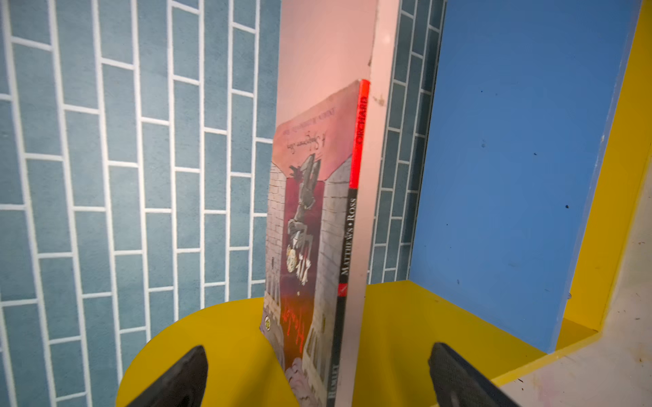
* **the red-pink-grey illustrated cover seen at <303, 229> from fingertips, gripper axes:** left 1.0 cm, up 1.3 cm and forward 7.0 cm
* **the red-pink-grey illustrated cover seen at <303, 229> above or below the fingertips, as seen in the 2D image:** above
